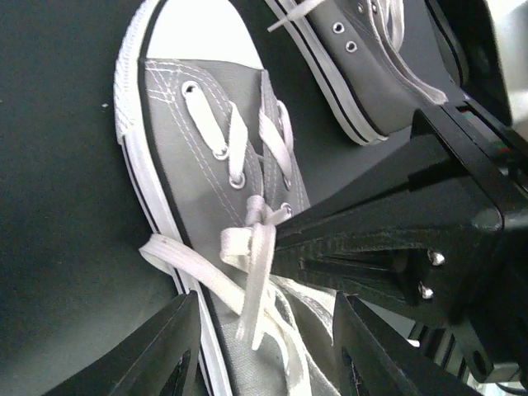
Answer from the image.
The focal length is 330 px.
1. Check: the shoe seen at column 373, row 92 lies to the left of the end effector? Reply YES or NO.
NO.
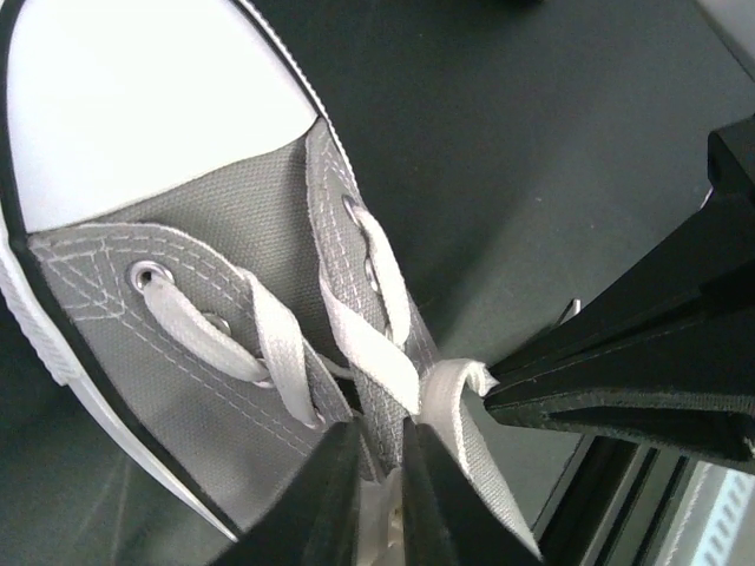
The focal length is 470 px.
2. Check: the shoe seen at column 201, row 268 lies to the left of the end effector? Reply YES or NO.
YES.
